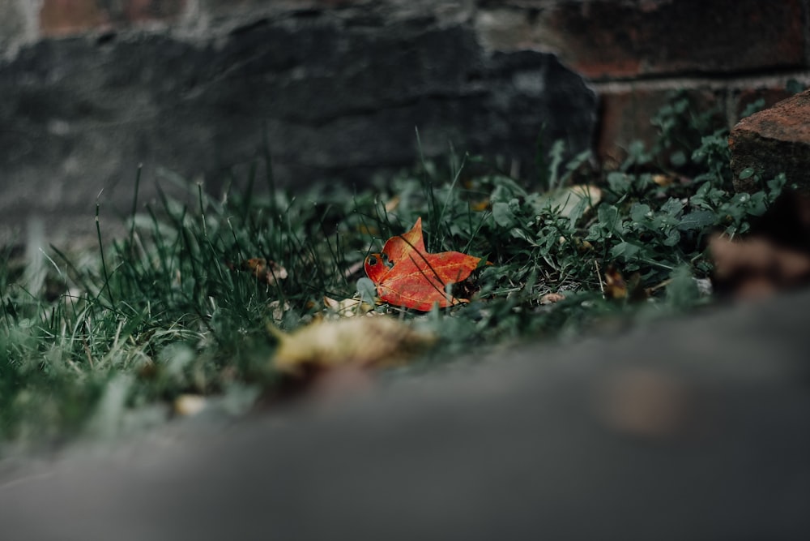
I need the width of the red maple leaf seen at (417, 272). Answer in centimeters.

6.8 cm

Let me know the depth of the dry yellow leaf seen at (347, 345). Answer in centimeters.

51.6 cm

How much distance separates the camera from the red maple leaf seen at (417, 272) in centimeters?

65.6 cm

